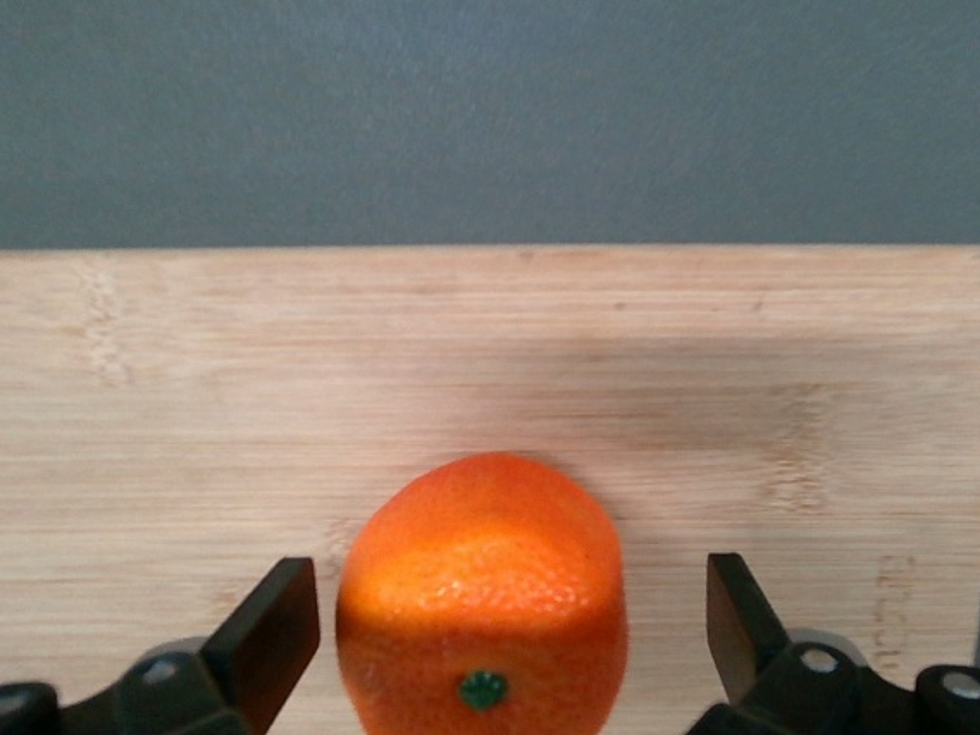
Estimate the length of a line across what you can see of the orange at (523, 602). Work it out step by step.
True size ≈ 6.0 cm
Opposite edges: (338, 602), (624, 602)
Size in pixels = 624 − 338 = 286 px
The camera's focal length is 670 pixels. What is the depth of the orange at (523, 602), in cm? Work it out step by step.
Depth = focal length × true size / size in pixels = 670 × 6.0 / 286 = 14.1 cm
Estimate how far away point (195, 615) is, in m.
0.190
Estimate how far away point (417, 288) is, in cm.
17.1
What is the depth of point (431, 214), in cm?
18.1
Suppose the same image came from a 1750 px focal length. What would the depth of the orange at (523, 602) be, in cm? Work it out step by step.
Depth = focal length × true size / size in pixels = 1750 × 6.0 / 286 = 36.7 cm
